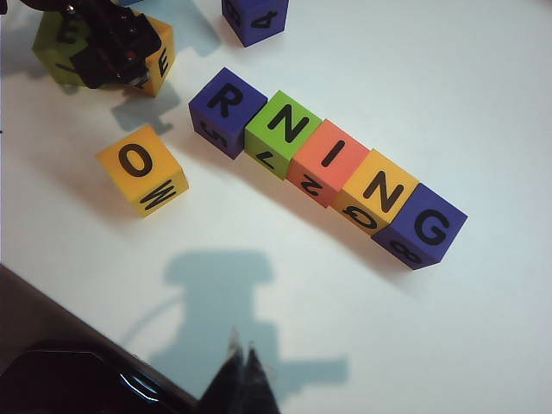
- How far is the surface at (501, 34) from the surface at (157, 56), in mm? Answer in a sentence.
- Taking depth into account, the surface at (501, 34) and the surface at (157, 56) are 395 millimetres apart.
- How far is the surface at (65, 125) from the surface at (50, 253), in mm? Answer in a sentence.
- Taking depth into account, the surface at (65, 125) and the surface at (50, 253) are 122 millimetres apart.
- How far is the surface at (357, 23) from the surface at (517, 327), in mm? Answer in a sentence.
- Taking depth into account, the surface at (357, 23) and the surface at (517, 327) are 356 millimetres apart.
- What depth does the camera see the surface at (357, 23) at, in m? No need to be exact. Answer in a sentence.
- The z-distance from the camera to the surface at (357, 23) is 0.45 metres.
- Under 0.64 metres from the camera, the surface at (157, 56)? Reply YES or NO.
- YES
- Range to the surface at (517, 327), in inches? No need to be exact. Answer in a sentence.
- The surface at (517, 327) sits 15 inches from the camera.
